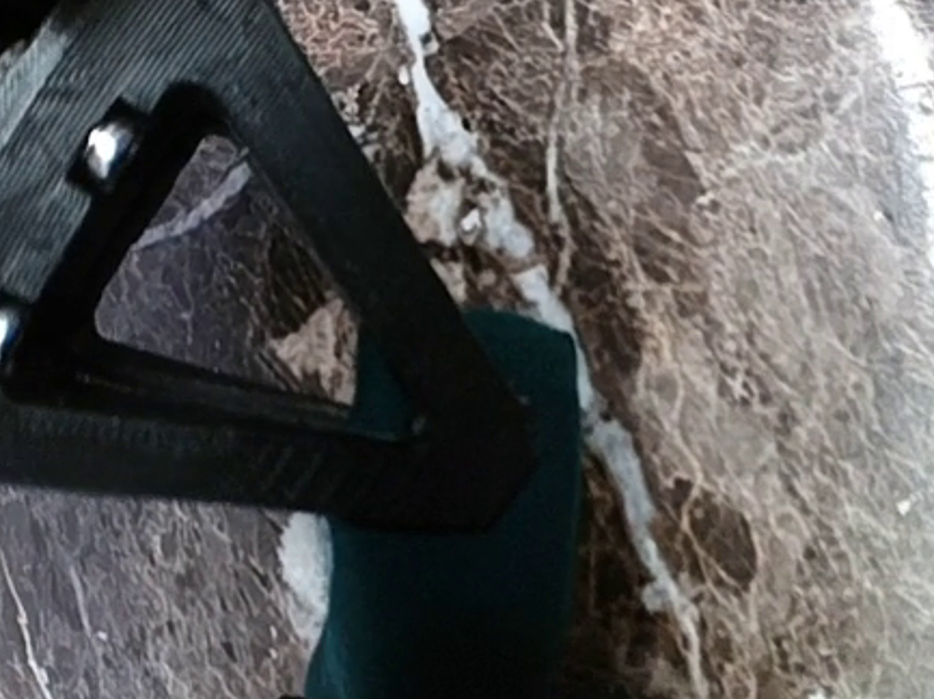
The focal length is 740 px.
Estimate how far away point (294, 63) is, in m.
0.07
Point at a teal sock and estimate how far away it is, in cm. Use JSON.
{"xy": [443, 637], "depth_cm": 10.2}
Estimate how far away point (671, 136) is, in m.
0.11
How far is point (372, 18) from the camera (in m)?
0.13
